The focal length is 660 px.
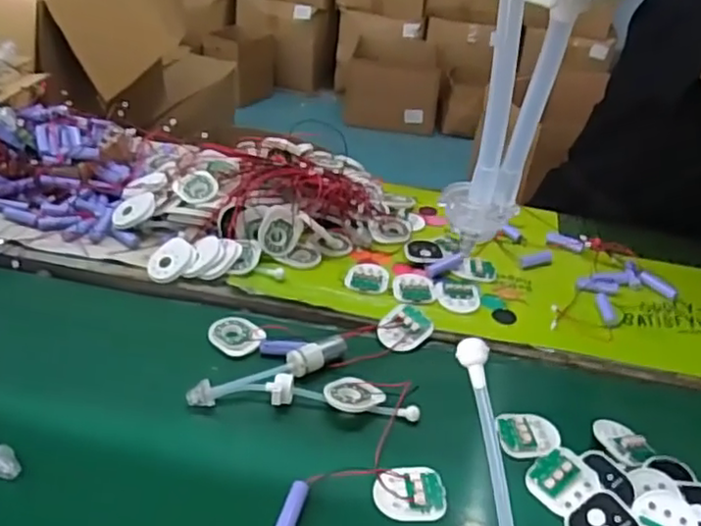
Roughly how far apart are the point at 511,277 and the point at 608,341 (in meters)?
0.148

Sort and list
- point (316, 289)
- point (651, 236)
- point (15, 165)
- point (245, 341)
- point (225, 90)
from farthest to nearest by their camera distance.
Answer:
point (225, 90), point (651, 236), point (15, 165), point (316, 289), point (245, 341)

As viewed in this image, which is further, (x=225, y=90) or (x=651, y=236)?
(x=225, y=90)

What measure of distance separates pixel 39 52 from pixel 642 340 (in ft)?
4.136

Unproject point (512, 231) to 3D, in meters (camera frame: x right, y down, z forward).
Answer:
(0.229, -0.045, 0.923)

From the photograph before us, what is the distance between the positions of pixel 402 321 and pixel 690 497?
0.319 meters

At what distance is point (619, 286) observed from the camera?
32.44 inches

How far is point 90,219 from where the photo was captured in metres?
0.843

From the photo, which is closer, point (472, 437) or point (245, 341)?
point (472, 437)

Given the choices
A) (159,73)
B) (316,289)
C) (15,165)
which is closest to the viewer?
(316,289)

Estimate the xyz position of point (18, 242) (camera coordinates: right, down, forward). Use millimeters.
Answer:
(-408, -25, 817)

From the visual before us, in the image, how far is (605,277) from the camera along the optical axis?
0.834 m

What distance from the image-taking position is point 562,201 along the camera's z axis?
118.5 centimetres

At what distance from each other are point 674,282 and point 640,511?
1.392 feet

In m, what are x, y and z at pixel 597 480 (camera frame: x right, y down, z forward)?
(0.209, 0.183, 0.550)

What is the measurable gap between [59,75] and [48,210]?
677 mm

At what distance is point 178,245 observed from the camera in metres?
0.796

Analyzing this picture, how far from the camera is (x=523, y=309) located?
76.6 centimetres

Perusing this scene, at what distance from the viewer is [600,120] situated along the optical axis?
3.609 ft

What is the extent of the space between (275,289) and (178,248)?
13.0 cm

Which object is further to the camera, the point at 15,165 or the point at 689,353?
the point at 15,165

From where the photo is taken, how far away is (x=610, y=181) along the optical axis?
42.56 inches

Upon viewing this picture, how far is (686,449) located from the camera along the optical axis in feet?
2.879
